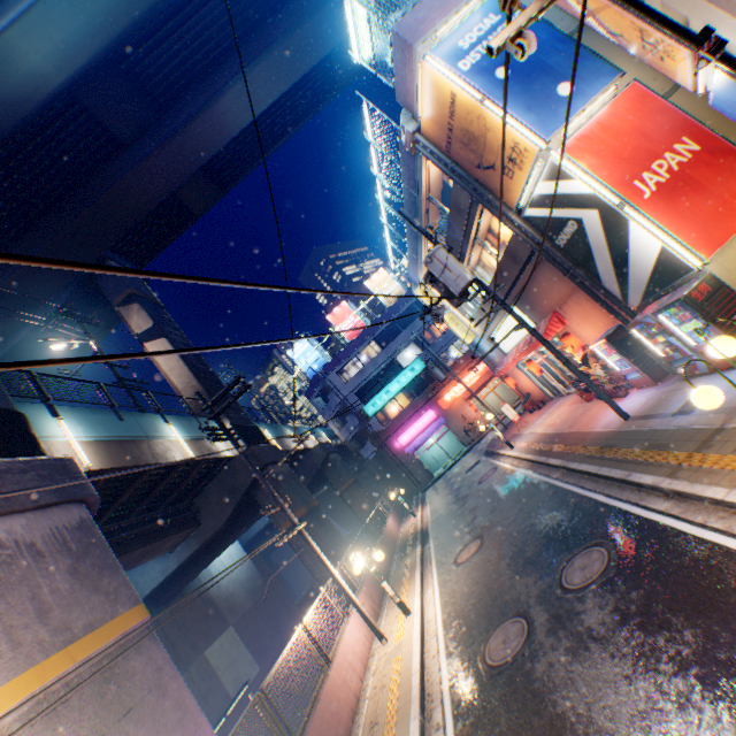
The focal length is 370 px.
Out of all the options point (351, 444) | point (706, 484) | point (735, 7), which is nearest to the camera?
point (735, 7)

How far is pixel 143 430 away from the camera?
14156 millimetres

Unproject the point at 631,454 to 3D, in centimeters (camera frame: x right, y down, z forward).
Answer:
(634, 208, 884)

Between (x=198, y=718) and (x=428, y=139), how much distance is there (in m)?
16.8

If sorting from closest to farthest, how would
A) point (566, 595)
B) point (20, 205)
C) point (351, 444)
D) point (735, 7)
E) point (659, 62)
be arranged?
point (735, 7), point (659, 62), point (566, 595), point (20, 205), point (351, 444)

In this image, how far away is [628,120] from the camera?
30.0 feet

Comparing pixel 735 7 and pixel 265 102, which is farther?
pixel 265 102

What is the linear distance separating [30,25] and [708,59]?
21196 millimetres

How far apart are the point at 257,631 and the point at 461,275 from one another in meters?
26.0

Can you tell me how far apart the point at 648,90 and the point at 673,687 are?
12.3 meters

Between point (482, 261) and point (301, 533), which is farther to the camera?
point (482, 261)

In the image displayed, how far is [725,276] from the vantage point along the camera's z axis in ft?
27.0

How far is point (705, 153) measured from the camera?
8.72m

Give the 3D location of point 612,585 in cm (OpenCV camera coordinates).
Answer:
(406, 362, 612)

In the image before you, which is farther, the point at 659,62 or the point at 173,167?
the point at 173,167

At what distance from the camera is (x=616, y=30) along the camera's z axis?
514 centimetres

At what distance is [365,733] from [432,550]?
8.73 meters

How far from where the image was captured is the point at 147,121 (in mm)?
19797

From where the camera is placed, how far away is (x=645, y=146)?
8.95 m

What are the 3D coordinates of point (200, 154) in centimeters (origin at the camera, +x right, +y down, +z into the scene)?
(-992, -1265, 2183)

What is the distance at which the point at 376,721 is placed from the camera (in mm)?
7684

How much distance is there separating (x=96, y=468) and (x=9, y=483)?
11.3 ft

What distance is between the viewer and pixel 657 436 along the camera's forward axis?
8672mm
